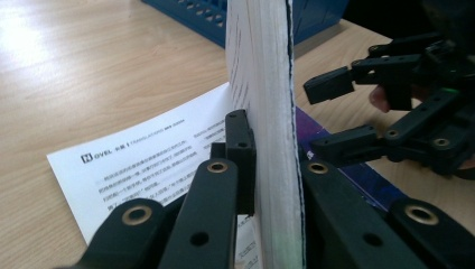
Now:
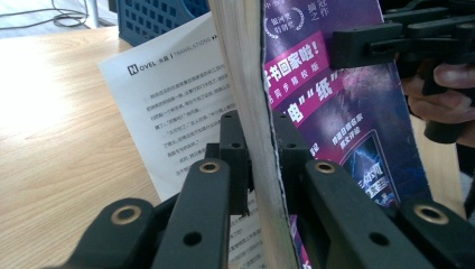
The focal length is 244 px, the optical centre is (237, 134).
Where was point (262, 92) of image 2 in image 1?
moved
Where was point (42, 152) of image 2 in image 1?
[41, 113]
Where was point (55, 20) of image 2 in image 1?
out of view
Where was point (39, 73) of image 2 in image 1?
[43, 31]
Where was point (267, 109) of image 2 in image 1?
moved
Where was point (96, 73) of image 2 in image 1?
[104, 31]
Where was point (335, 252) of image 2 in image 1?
on the gripper
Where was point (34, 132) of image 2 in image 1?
[34, 92]
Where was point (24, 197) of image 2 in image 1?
[19, 160]
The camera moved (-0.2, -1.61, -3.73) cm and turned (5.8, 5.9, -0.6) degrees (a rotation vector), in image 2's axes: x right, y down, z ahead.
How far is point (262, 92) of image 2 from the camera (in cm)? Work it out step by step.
In image 1: it moved, so can't triangulate
Estimated depth ≈ 7.5 cm
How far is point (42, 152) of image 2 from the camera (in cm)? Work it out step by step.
In image 1: (41, 113)
Lens distortion: small
Without the rotation = (41, 113) rotated by (-5.8, -5.9, 0.6) degrees = (-3, 135)
Disparity in x = -3 − 42 = -45 px
Pixels from centre = -3 − 237 = -240 px
Depth = (focal length × move right − pixels from centre × move ahead) ÷ disparity = (244 × (-0.2) − (-240) × (-3.73)) ÷ (-45) = (-48.8 − 895.2) ÷ (-45) = -944 ÷ (-45) = 21.0 cm
